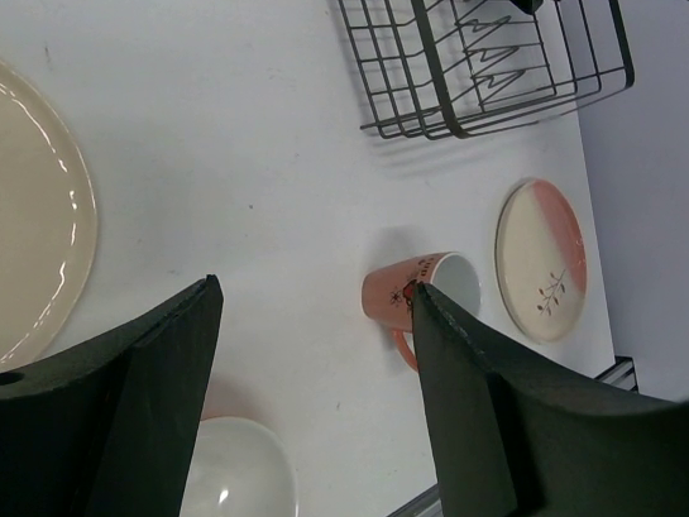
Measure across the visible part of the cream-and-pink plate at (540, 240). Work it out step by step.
Real size ≈ 20.8 cm
Edge pixels: (541, 180), (541, 341)
Apparent size = 341 - 180 = 161 px
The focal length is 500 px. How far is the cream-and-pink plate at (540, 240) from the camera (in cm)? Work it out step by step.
Depth = focal length * real size / apparent size = 500 * 20.8 / 161 = 64.6 cm
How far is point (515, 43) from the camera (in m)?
0.655
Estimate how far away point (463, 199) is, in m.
0.551
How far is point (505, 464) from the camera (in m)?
0.070
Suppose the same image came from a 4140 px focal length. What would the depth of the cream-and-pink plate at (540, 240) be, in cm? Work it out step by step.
Depth = focal length * real size / apparent size = 4140 * 20.8 / 161 = 534.9 cm
